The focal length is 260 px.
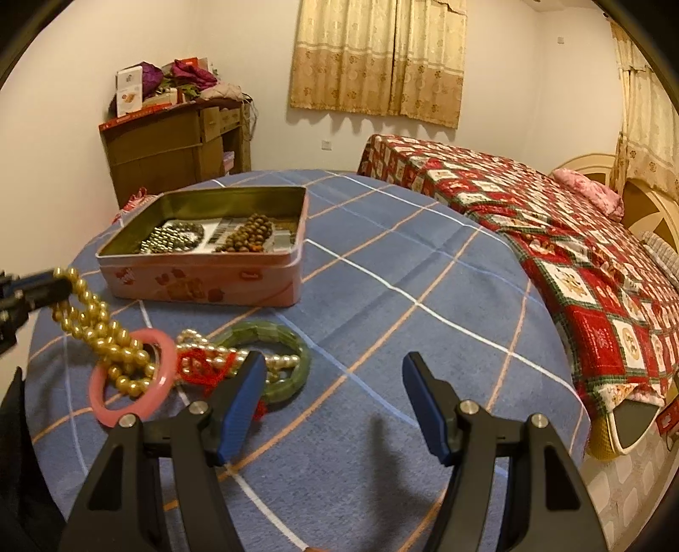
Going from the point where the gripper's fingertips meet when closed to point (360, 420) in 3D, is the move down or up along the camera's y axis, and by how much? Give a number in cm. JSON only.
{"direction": "down", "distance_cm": 3.7}

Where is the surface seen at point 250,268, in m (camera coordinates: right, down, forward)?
(-0.057, -0.015, 0.178)

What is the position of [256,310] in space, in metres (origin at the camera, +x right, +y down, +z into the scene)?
(-0.058, 0.017, 0.197)

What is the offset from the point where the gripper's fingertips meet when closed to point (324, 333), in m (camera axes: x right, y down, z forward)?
(-0.006, -0.005, 0.055)

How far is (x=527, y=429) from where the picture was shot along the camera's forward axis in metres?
0.06

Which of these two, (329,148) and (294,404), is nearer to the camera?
(294,404)

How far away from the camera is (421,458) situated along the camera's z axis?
0.367 feet

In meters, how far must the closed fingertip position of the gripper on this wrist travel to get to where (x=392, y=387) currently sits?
0.05

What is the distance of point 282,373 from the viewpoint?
0.480 feet

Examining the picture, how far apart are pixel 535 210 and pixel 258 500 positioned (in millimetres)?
681

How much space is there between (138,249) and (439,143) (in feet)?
5.02

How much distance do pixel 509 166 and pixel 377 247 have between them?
1.46 metres

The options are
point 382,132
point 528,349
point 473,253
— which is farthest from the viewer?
point 382,132

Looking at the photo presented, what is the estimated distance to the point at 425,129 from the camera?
1952 mm

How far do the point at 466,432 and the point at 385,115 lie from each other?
236.8cm

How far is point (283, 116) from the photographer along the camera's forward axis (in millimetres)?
1837

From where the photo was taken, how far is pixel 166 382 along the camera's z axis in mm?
116

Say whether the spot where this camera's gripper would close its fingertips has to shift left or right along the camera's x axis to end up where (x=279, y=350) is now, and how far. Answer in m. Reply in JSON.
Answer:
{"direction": "left", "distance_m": 0.036}

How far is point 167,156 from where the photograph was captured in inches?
36.76

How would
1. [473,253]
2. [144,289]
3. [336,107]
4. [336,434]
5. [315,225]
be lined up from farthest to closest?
[336,107] > [315,225] > [473,253] > [144,289] > [336,434]

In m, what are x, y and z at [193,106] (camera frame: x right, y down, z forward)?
(-0.604, -0.800, 0.808)

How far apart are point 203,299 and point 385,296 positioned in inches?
5.98

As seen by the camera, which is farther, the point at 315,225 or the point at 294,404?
the point at 315,225

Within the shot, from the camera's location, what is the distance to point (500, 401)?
0.13m

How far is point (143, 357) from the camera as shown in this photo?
0.13 metres

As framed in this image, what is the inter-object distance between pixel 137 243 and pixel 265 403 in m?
0.24
